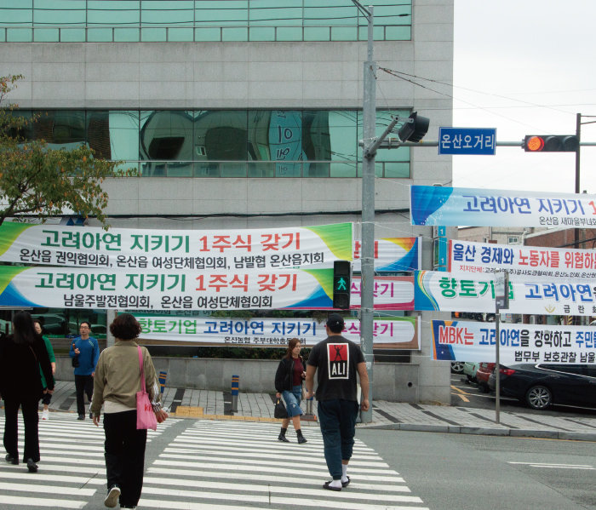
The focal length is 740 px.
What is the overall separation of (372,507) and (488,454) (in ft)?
16.8

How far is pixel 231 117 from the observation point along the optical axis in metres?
21.0

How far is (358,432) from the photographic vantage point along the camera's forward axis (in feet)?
47.3

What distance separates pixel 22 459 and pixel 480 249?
500 inches

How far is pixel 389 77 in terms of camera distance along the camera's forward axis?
20688 millimetres

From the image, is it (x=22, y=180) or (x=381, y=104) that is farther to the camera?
(x=381, y=104)

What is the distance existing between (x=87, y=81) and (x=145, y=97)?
1709 millimetres

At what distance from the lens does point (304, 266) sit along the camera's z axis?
18484 millimetres

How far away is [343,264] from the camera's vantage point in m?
15.8

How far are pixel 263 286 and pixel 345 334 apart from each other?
248 centimetres

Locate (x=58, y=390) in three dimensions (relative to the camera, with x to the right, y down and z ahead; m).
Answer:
(-6.04, 3.41, 18.67)

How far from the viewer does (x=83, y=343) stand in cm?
1427

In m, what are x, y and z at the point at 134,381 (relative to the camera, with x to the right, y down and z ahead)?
(-1.43, 1.11, 6.51)

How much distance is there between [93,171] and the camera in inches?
695

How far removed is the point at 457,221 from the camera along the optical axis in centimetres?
1772

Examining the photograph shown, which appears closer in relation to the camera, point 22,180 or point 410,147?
point 22,180

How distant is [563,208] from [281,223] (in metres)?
7.43

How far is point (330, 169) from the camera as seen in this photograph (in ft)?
68.1

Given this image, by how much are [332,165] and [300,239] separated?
10.6ft

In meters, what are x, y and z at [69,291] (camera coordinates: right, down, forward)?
(-5.65, 0.91, 18.33)
